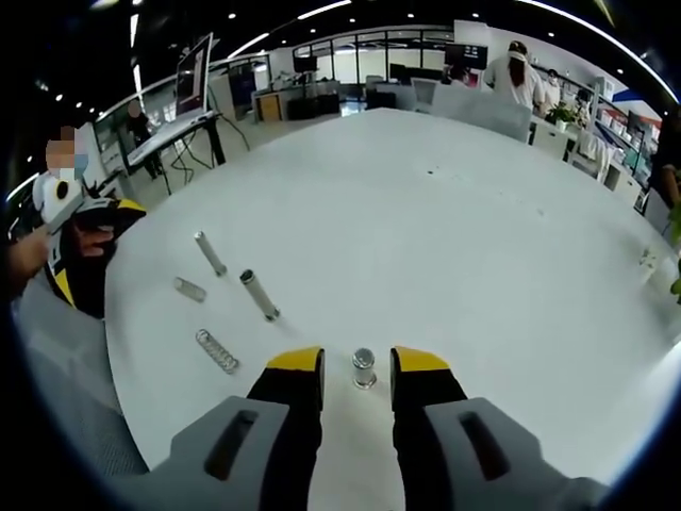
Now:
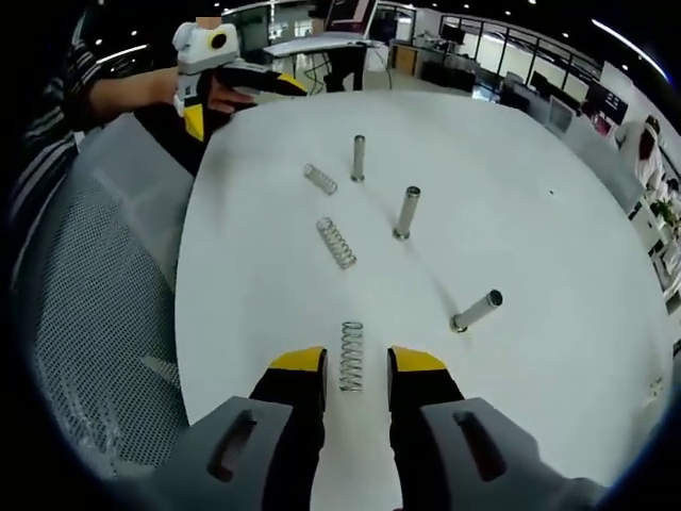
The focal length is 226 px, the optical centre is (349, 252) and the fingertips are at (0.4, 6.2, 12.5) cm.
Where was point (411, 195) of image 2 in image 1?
[245, 282]
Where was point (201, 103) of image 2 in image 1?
[65, 266]
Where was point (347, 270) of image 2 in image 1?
[235, 374]
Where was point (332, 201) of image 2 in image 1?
[205, 307]
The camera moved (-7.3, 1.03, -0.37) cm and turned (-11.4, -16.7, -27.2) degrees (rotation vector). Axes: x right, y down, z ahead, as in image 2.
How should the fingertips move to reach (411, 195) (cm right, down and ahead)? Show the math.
Match in image 1: (245, 282)
Lens distortion: too large to triangulate
Depth ≈ 16.9 cm
Right of the camera ≈ 4.9 cm
Down from the camera ≈ -4.5 cm
From the fingertips = (right, down, depth) - fingertips = (4.9, -4.5, 16.9) - (0.4, 6.2, 12.5) = (4.5, -10.7, 4.4) cm
If I closed now, would that point be between the fingertips? no
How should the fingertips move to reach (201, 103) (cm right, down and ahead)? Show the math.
Match in image 1: (65, 266)
Lens distortion: too large to triangulate
Depth ≈ 15.8 cm
Right of the camera ≈ -15.3 cm
Down from the camera ≈ -15.4 cm
From the fingertips = (right, down, depth) - fingertips = (-15.3, -15.4, 15.8) - (0.4, 6.2, 12.5) = (-15.7, -21.6, 3.3) cm
If I closed now, would that point be between the fingertips? no
